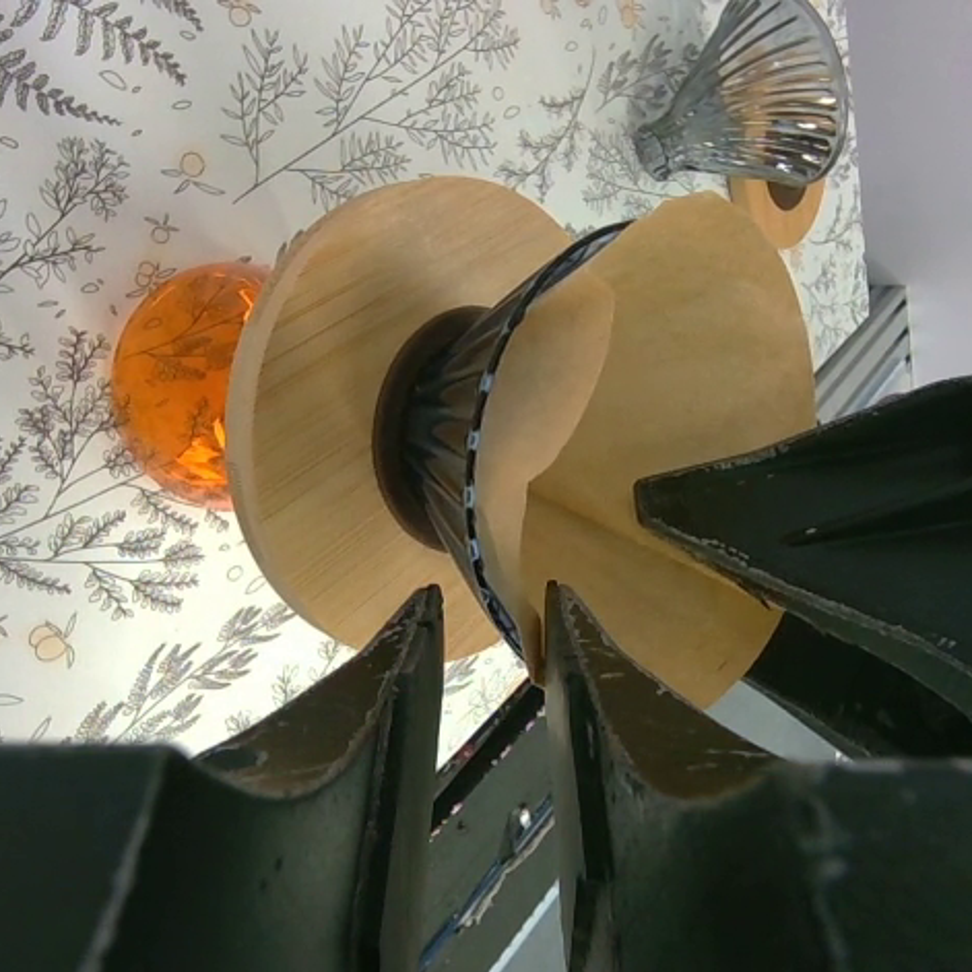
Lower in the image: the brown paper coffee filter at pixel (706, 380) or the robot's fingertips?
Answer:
The robot's fingertips
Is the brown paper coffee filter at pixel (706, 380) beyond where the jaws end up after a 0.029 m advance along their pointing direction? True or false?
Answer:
True
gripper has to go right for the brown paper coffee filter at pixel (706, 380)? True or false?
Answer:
True
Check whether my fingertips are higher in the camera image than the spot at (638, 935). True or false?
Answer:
True
